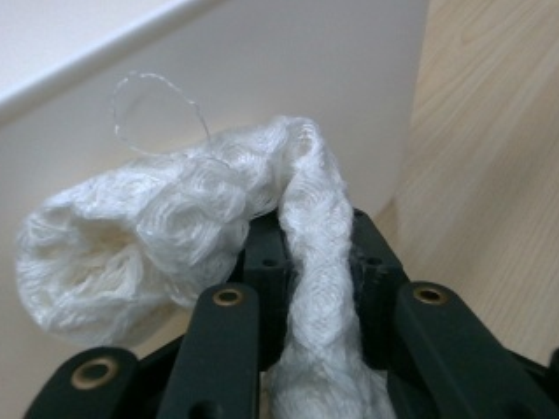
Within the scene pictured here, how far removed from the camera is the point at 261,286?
7.8cm

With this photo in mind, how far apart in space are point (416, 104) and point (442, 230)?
0.100 metres

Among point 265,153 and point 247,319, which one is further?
point 265,153

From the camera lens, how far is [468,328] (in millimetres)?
61

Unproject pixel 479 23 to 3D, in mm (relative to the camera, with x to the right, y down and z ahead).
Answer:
(154, -143, 292)

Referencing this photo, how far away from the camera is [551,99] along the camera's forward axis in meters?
0.233

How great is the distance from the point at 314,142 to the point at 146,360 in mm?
61

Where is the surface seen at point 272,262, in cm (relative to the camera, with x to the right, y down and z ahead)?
(-0.1, 1.1, 8.0)

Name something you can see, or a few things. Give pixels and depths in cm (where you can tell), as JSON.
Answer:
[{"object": "loose thread", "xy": [153, 107]}, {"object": "white knitted cloth", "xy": [193, 216], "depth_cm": 8.1}]

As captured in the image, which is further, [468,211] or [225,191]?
[468,211]

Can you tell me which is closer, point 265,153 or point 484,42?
point 265,153

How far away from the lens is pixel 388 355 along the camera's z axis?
0.077 m

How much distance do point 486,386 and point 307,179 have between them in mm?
55

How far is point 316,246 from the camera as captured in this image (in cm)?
8.4

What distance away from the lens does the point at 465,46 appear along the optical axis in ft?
0.914

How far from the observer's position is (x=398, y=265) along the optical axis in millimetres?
78

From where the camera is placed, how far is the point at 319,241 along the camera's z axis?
0.277 ft
